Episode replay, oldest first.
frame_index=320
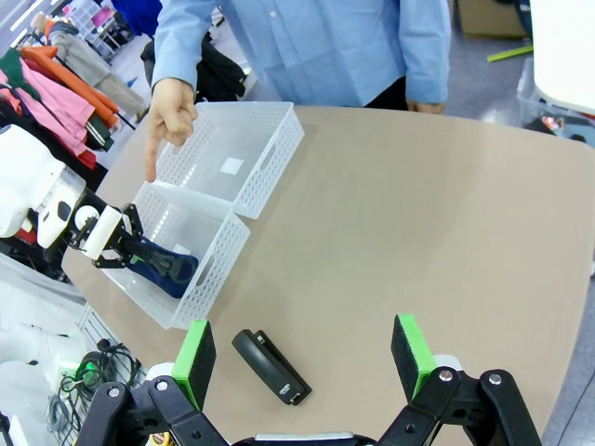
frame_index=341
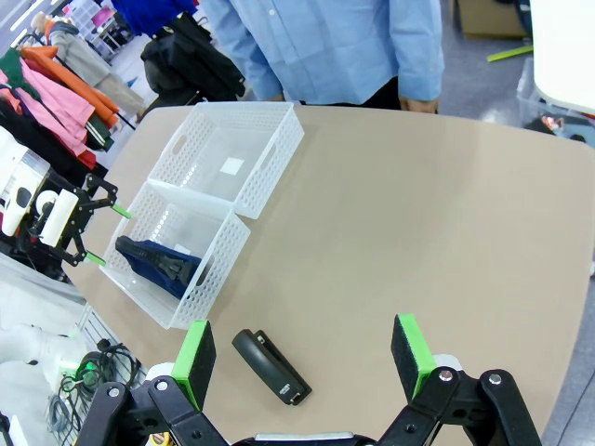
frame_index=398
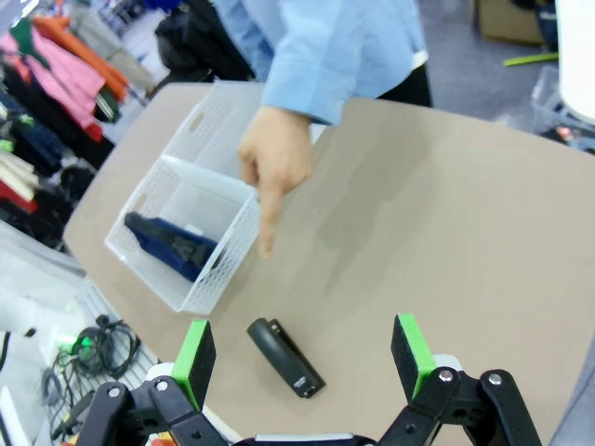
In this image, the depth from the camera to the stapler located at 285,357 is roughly 39cm.
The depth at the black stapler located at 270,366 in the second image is 40cm.
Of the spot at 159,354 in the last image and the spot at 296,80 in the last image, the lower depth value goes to the spot at 296,80 in the last image.
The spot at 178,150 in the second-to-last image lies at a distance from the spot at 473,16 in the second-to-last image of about 194cm.
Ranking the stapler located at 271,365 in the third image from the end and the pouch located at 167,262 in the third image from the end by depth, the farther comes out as the pouch.
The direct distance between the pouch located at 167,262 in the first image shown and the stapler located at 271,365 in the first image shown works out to 24cm.
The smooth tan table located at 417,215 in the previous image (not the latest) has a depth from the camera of 45cm.
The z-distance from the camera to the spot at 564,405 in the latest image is 26cm.
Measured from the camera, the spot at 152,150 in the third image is 82cm away.
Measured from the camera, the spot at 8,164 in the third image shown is 131cm away.
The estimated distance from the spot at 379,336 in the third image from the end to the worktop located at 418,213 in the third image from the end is 18cm.
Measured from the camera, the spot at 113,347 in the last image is 76cm away.
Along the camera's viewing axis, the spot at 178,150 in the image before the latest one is 78cm out.
